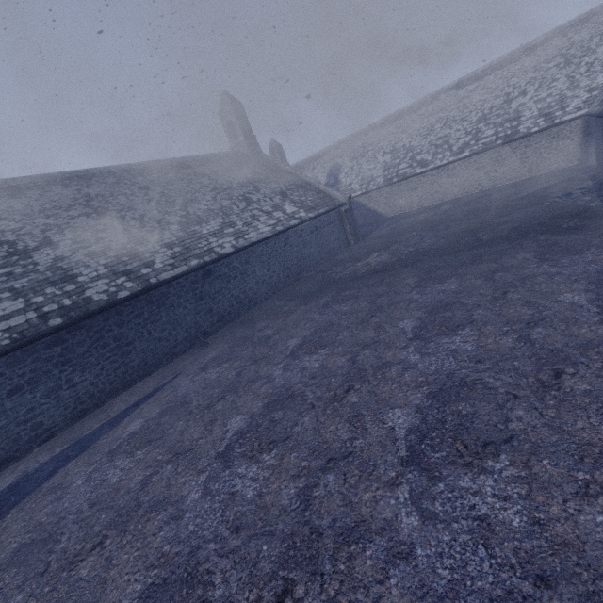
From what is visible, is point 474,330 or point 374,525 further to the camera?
point 474,330

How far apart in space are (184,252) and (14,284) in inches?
215

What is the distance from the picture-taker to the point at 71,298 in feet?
31.9

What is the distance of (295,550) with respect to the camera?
3516 mm

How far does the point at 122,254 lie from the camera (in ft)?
38.4

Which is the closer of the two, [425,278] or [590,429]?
[590,429]

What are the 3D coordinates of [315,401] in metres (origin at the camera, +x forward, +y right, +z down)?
(6.02, 0.27, 2.00)

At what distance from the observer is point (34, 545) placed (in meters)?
5.07

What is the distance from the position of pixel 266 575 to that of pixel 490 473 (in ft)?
9.28

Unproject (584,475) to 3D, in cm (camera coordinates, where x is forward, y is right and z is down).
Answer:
(320, 300, 184)

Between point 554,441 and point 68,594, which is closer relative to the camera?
point 554,441

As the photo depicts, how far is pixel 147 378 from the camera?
1070 cm

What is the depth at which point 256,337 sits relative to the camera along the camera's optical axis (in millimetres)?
10625

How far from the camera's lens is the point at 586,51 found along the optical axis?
20000 mm

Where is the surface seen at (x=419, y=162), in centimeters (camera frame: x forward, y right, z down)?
(2584, 1014, -1191)

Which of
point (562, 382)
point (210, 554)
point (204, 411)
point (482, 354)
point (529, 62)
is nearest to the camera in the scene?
point (210, 554)

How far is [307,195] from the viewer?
20.3 metres

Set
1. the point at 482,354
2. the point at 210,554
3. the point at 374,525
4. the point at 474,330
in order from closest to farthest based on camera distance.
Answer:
the point at 374,525 → the point at 210,554 → the point at 482,354 → the point at 474,330

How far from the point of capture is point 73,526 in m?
5.16

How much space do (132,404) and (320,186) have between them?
59.5 ft

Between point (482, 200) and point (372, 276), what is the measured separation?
41.9 feet

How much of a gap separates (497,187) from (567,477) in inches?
967

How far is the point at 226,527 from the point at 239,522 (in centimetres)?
19
